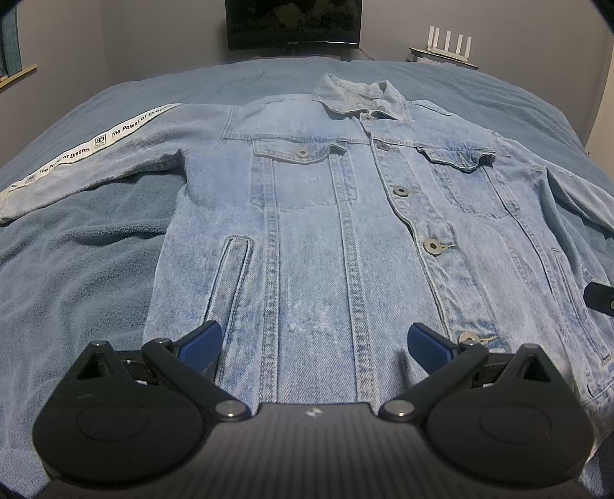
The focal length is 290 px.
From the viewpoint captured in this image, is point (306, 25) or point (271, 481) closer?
point (271, 481)

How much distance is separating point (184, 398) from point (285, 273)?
173mm

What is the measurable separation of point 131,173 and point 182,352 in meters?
0.34

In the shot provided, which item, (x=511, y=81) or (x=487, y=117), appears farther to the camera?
(x=511, y=81)

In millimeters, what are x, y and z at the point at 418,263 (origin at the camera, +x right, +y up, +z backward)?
(97, -3, -238)

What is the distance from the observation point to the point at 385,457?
4.5 centimetres

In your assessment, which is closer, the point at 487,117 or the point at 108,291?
the point at 108,291

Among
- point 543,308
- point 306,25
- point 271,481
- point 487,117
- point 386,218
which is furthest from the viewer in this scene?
point 306,25

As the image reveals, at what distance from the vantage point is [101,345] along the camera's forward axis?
3.14 inches

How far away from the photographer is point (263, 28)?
4.327 feet

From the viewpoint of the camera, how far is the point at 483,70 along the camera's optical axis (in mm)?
1374

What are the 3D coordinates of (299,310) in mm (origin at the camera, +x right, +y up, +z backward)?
(-6, -37, -205)

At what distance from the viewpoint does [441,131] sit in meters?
0.45

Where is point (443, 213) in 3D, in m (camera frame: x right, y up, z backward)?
(0.149, 0.050, -0.289)

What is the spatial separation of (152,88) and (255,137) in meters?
0.57

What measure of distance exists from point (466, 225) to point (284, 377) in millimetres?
233

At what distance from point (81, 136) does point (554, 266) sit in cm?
88.1

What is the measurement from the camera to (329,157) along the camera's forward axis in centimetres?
36.7

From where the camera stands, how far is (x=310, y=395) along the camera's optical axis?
16.1cm

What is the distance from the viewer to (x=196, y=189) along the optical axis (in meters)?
0.30

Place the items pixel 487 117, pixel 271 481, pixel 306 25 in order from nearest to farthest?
pixel 271 481 → pixel 487 117 → pixel 306 25

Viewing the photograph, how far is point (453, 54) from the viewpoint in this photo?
1.33 meters

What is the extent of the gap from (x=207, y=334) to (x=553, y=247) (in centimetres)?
37.4
